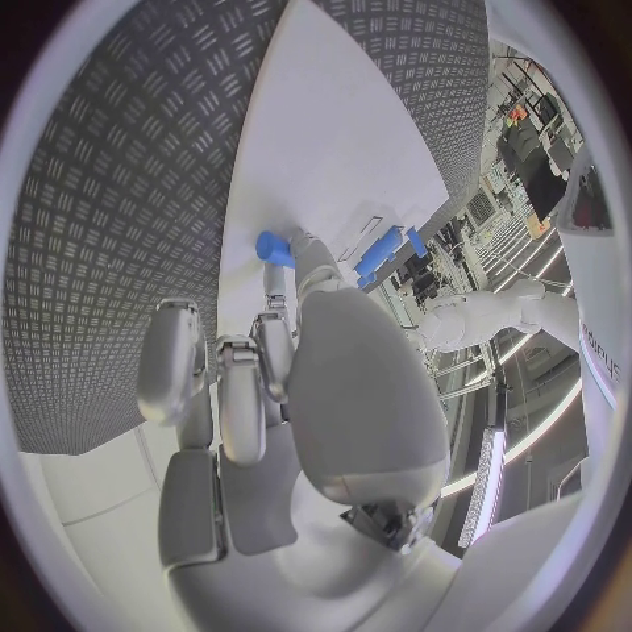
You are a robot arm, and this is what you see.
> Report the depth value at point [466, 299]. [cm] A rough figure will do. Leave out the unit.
32
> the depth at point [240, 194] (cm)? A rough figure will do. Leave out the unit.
7
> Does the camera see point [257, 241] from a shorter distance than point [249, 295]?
Yes
